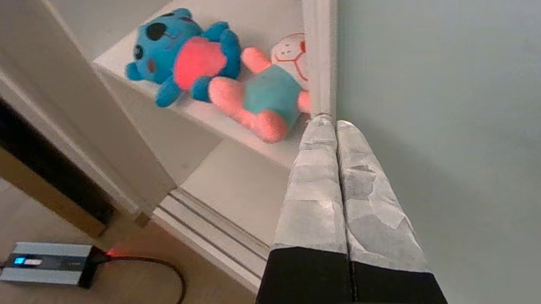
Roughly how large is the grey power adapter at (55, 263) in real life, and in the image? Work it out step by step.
Physical span: about 24.3 cm
Endpoints: (7, 260), (96, 267)
Span in the image = sqrt((96 - 7)^2 + (267 - 260)^2) = 89 px
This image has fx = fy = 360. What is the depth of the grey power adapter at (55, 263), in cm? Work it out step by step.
Depth = focal length * physical span / span in the image = 360 * 24.3 / 89 = 98.3 cm
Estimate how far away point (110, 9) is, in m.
0.610
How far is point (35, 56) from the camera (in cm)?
57.0
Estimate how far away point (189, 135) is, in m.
0.946
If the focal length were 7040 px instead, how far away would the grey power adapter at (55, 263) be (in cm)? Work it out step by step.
Depth = focal length * physical span / span in the image = 7040 * 24.3 / 89 = 1922.2 cm
